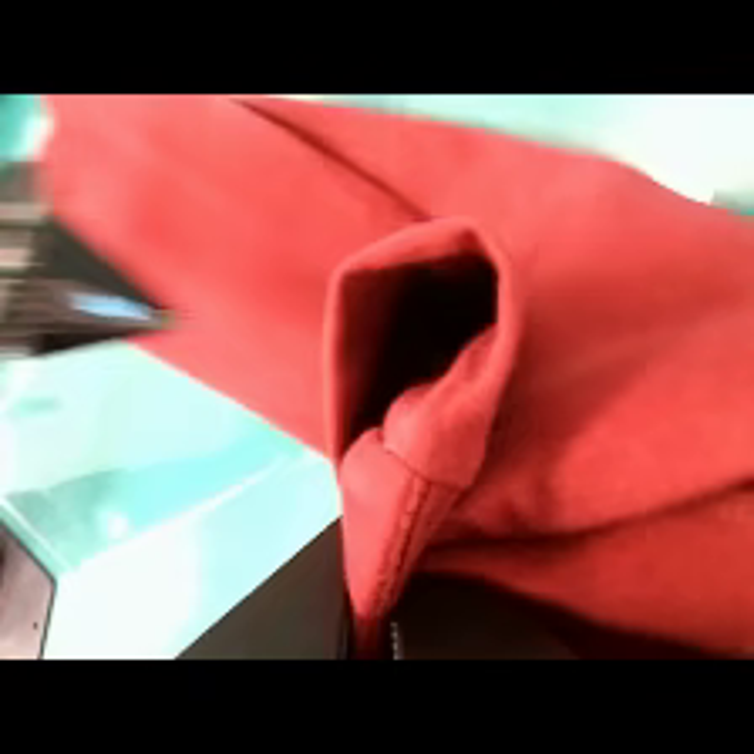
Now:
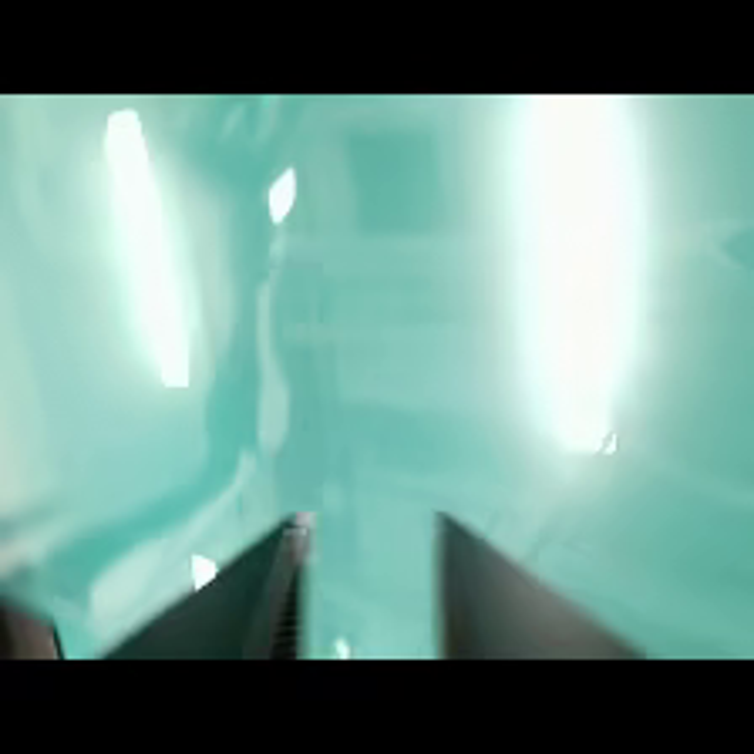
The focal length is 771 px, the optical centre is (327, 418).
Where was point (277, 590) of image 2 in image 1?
on the gripper
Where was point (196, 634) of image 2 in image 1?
on the gripper
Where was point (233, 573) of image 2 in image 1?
on the gripper
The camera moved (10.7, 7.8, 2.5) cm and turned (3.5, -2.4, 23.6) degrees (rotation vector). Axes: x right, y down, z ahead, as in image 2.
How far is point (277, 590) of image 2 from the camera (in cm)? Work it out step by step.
In image 1: it moves with the camera, so can't triangulate
Estimated depth ≈ 13.4 cm
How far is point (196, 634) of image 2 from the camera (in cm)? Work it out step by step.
In image 1: it moves with the camera, so can't triangulate
Estimated depth ≈ 11.0 cm
